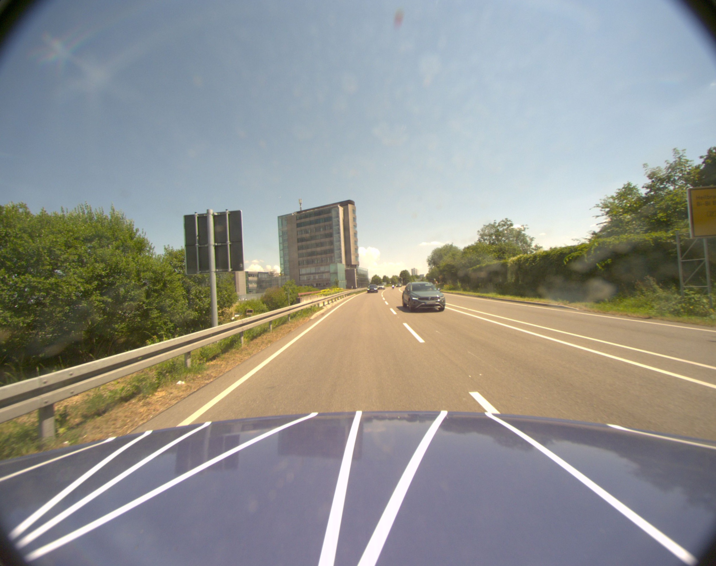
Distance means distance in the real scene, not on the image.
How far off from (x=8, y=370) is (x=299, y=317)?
38.5 ft

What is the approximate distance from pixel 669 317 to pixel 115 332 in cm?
2475

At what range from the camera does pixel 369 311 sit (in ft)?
50.6

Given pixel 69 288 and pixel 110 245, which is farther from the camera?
pixel 110 245

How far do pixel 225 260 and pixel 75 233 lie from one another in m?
6.86

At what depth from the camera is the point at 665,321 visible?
8564 millimetres

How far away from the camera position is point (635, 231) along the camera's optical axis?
14.6m

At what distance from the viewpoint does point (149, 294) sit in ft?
43.8

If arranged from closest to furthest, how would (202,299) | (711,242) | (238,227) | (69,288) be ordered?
(238,227) < (69,288) < (711,242) < (202,299)

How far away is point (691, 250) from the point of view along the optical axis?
10961mm

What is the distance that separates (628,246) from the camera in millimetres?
12332

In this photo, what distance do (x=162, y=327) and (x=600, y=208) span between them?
33.8 meters

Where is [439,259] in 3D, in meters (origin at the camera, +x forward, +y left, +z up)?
(71.54, -22.90, 7.62)

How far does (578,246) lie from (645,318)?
6.65 meters

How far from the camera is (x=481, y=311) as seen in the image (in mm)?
13336

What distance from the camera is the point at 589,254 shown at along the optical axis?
1333 cm

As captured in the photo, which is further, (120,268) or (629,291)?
(629,291)

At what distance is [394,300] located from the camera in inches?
930

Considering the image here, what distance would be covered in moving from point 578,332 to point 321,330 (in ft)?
27.1

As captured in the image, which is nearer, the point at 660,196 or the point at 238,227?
the point at 238,227

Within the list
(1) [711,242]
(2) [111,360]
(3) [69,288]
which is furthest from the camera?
(2) [111,360]

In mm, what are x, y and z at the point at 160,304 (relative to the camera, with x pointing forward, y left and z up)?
(13534, 10730, -994)

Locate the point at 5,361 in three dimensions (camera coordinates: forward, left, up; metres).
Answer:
(10.67, 15.03, -3.20)
